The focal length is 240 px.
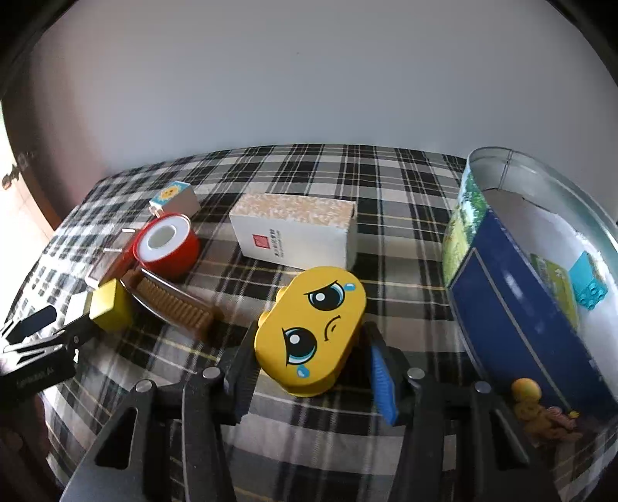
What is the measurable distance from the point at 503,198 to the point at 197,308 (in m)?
0.291

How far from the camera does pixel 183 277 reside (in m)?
0.164

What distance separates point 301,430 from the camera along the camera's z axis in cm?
9.5

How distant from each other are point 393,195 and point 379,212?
3.4 cm

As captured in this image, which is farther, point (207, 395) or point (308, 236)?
point (308, 236)

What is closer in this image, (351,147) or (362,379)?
(362,379)

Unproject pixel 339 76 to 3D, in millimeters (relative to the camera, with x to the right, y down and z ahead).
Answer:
(35, -237, 224)

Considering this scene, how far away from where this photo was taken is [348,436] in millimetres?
91

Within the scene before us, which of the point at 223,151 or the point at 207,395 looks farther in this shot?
the point at 223,151

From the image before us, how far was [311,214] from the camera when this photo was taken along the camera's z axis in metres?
0.133

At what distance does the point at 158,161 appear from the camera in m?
0.349

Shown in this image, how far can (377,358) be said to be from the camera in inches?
3.42

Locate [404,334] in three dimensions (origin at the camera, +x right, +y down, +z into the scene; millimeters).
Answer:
(53, 39, 124)

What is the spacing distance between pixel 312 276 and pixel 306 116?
0.861 ft

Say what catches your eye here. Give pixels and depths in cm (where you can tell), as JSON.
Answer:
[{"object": "teal brick", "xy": [591, 294]}, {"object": "open tin", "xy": [502, 270], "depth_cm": 8.0}, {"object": "plaid cloth", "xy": [348, 185], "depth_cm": 22.4}, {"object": "yellow face block", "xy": [311, 330], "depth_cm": 9.7}]

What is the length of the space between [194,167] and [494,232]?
0.356 metres

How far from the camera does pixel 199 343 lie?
12.8 centimetres

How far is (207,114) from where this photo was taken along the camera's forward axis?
28.2 centimetres
